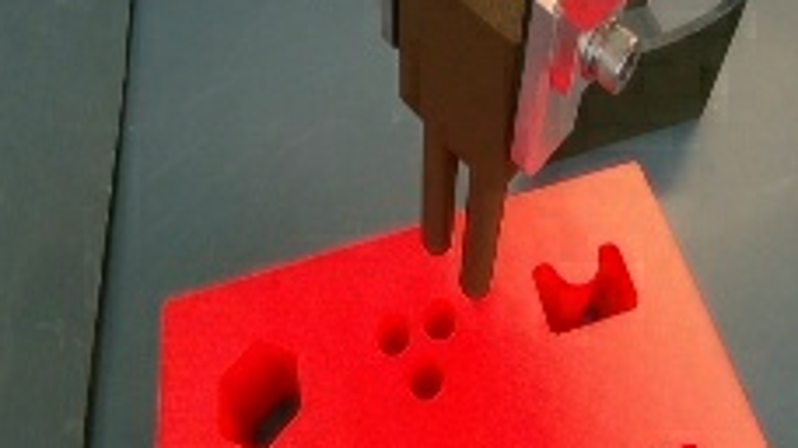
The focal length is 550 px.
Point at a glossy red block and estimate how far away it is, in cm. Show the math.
Pixel: (334, 421)
Opposite edges: (162, 397), (743, 397)
Apparent size = 743 - 162 = 581 px
Physical size ≈ 23.2 cm
Depth = focal length × physical size / apparent size = 550 × 23.2 / 581 = 22.0 cm
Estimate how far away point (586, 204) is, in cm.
25.9
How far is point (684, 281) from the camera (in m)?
0.239
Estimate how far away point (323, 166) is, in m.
0.334
